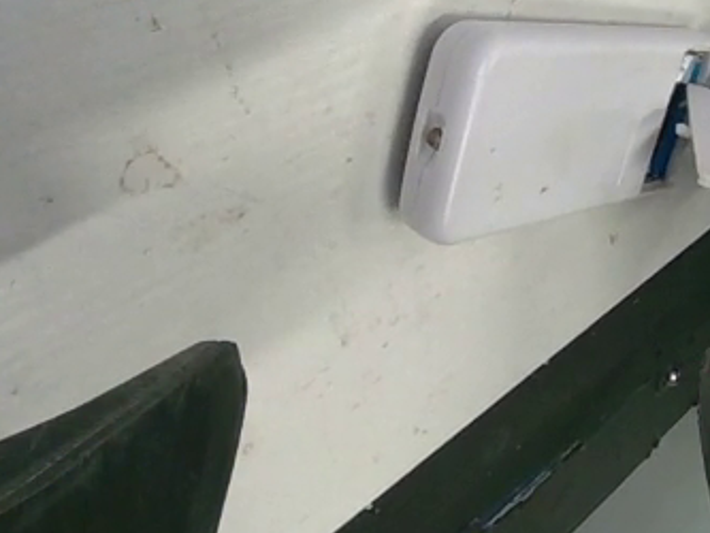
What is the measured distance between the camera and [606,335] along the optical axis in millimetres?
360

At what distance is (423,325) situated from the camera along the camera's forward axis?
0.269 metres

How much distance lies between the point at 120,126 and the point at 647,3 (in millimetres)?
172

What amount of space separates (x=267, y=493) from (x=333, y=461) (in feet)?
0.075

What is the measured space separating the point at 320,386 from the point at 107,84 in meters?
0.108

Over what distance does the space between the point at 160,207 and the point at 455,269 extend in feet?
0.340

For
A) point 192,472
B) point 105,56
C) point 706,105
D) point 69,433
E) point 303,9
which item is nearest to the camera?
point 69,433

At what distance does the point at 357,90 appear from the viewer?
20.9 centimetres

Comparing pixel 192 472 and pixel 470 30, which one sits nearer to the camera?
pixel 192 472

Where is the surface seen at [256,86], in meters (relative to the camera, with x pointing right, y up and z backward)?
(-0.019, 0.036, -0.191)

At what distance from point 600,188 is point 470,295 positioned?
1.99 inches

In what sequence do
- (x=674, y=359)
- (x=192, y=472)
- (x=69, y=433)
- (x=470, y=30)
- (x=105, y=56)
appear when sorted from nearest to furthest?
1. (x=69, y=433)
2. (x=192, y=472)
3. (x=105, y=56)
4. (x=470, y=30)
5. (x=674, y=359)

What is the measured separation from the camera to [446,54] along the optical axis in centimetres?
21.2

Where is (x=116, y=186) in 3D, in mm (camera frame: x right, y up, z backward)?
(-43, 15, -180)

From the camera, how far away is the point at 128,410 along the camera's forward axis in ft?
0.377

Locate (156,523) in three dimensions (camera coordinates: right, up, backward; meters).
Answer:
(-0.024, -0.031, -0.118)

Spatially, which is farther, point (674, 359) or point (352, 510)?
point (674, 359)

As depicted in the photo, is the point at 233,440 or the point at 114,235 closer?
the point at 233,440

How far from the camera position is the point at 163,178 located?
186 millimetres

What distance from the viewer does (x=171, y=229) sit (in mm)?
193

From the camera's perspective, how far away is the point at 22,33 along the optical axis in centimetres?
15.6

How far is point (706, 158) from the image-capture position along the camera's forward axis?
255mm

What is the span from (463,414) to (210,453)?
0.181 m
